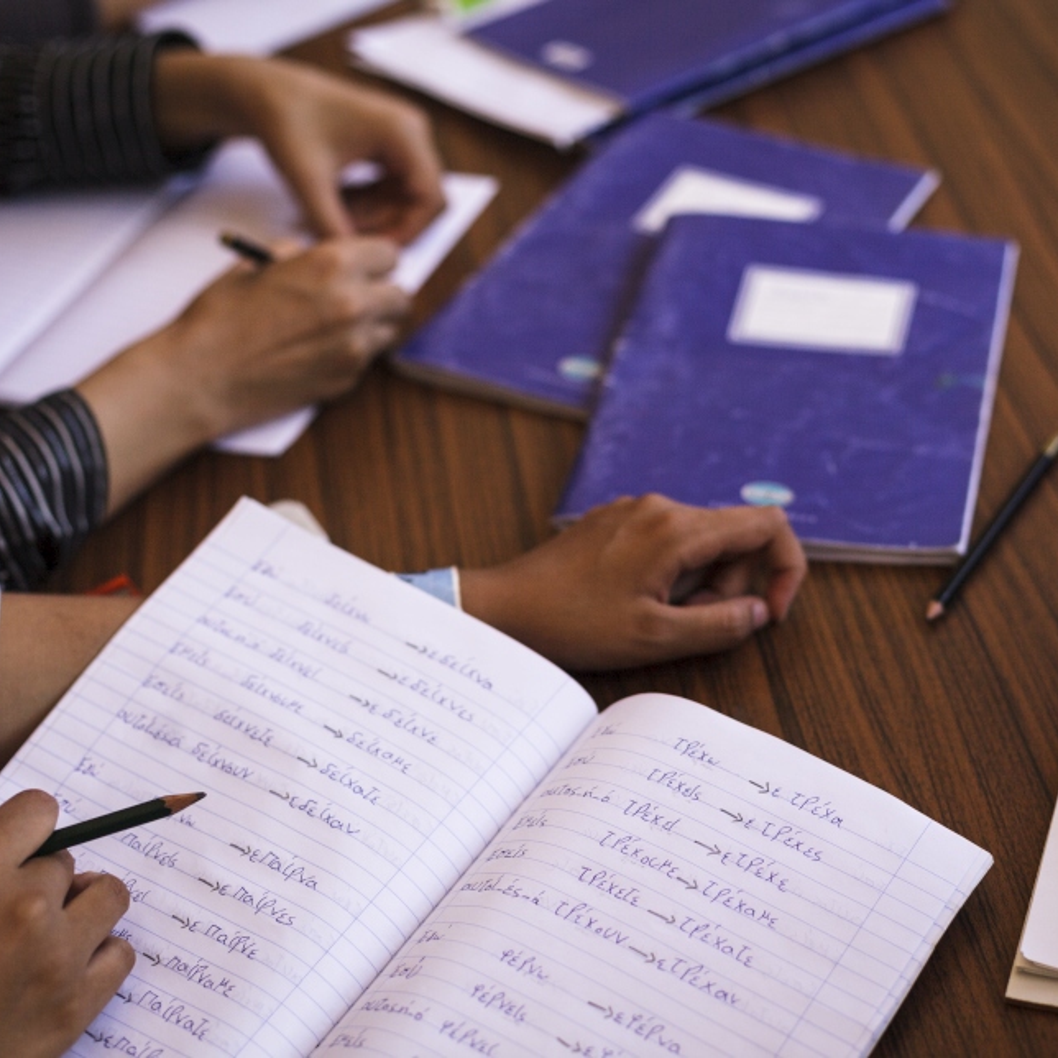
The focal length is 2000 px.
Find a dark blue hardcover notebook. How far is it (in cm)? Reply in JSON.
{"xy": [611, 239], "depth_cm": 106.1}
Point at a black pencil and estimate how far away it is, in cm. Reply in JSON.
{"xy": [996, 528], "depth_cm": 87.3}
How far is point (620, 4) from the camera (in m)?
1.240
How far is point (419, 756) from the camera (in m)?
0.776
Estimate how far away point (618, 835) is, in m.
0.743
